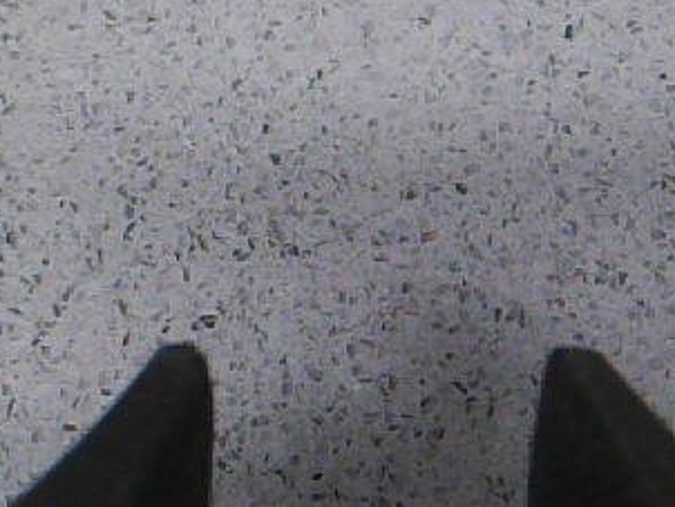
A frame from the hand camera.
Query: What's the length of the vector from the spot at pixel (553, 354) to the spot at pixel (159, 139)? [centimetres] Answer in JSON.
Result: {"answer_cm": 9.6}
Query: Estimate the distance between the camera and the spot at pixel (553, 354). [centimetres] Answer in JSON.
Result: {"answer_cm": 22.9}
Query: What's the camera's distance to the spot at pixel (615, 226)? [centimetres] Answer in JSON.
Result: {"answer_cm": 23.7}
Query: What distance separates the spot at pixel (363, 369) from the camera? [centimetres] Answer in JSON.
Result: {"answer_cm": 23.5}
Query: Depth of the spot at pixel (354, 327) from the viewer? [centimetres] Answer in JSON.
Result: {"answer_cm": 23.6}
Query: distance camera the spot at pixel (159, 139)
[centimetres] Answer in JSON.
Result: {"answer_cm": 24.4}
